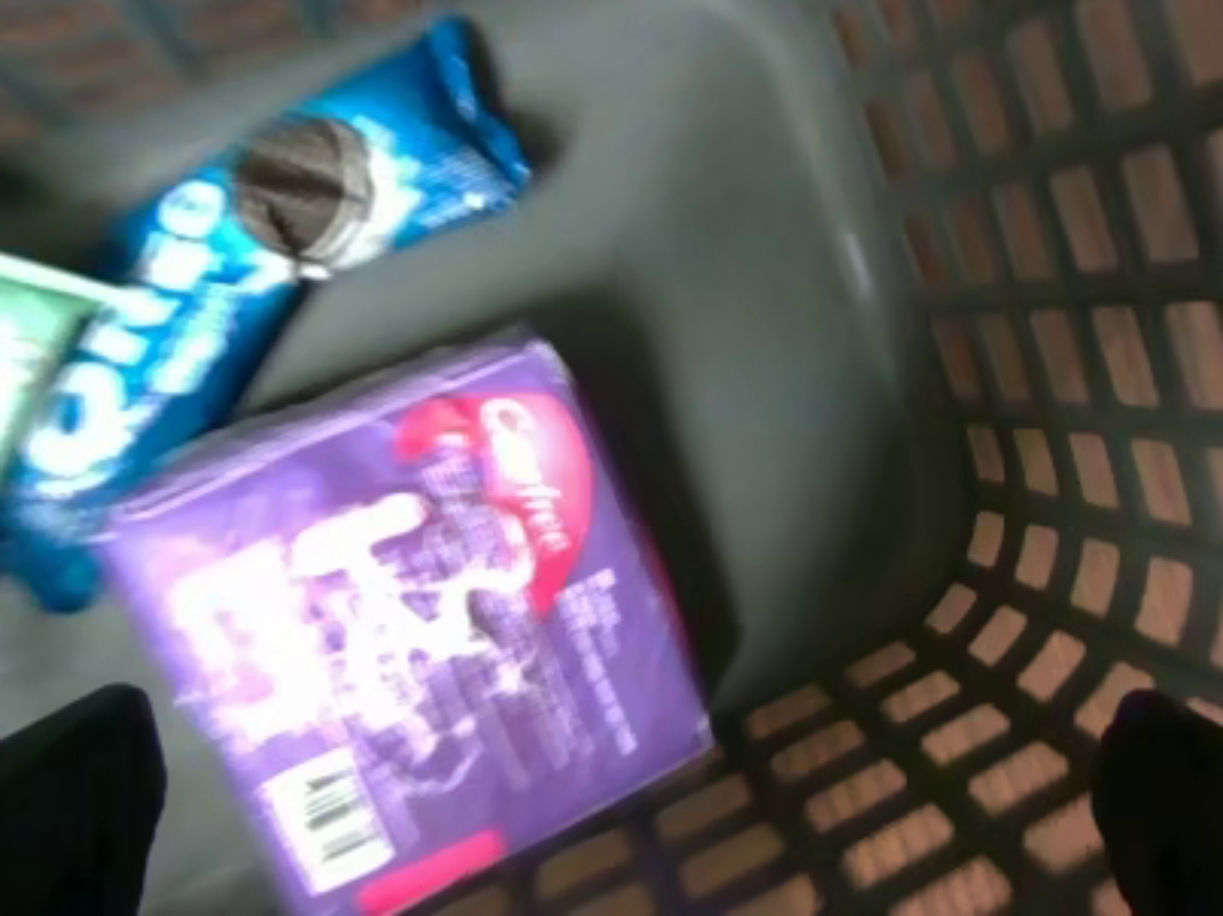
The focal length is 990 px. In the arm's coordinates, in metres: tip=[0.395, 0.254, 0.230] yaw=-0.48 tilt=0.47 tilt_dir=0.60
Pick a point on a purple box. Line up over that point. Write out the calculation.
Purple box: at (381, 564)
Going straight down, the gripper lands at: (476, 502)
Gap right in the image: about -0.023 m
Gap up in the image: about -0.015 m
Image right, in the arm's axes = (cos(yaw), sin(yaw)) = (cos(-0.48), sin(-0.48)) = (0.887, -0.462)
Image up, in the arm's axes = (-sin(yaw), cos(yaw)) = (0.462, 0.887)
Move = gap right * image right + gap up * image up = -0.023 * (0.887, -0.462) + (-0.015) * (0.462, 0.887) = (-0.027, -0.003) m
Target = tip + move = (0.395, 0.254) + (-0.027, -0.003) = (0.368, 0.251) m
Length of the move = sqrt((-0.027)^2 + (-0.003)^2) = 0.027 m
Lined up before the move (within 0.02 m)? 0.027 >= 0.02, so no
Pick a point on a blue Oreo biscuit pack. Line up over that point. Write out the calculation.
Blue Oreo biscuit pack: at (387, 162)
Going straight down, the gripper lands at: (476, 502)
Gap right in the image: about -0.022 m
Gap up in the image: about 0.087 m
Image right, in the arm's axes = (cos(yaw), sin(yaw)) = (cos(-0.48), sin(-0.48)) = (0.887, -0.462)
Image up, in the arm's axes = (-sin(yaw), cos(yaw)) = (0.462, 0.887)
Move = gap right * image right + gap up * image up = -0.022 * (0.887, -0.462) + 0.087 * (0.462, 0.887) = (0.021, 0.087) m
Target = tip + move = (0.395, 0.254) + (0.021, 0.087) = (0.416, 0.341) m
Length of the move = sqrt(0.021^2 + 0.087^2) = 0.089 m
Lined up before the move (within 0.02 m)? 0.089 >= 0.02, so no
